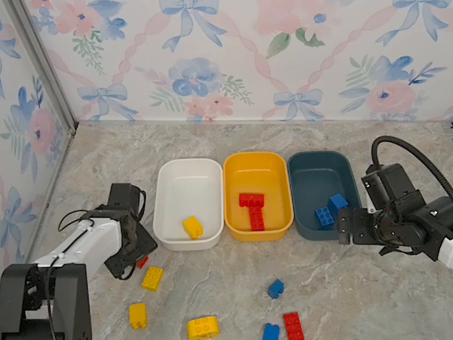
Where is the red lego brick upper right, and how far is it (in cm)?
(246, 200), 103.3 cm
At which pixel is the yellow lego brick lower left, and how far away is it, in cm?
(137, 313), 85.7 cm
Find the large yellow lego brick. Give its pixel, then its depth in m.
(203, 328), 0.820 m
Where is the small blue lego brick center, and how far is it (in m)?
(277, 287), 0.893 m
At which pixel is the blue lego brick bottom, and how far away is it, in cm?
(270, 338), 83.6 cm
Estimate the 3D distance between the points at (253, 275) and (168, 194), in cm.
31.4
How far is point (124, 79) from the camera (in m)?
1.148
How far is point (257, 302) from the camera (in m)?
0.893
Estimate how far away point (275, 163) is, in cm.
106.7
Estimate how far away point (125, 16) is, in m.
1.003
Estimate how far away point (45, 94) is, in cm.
113.1
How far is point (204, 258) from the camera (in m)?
0.960
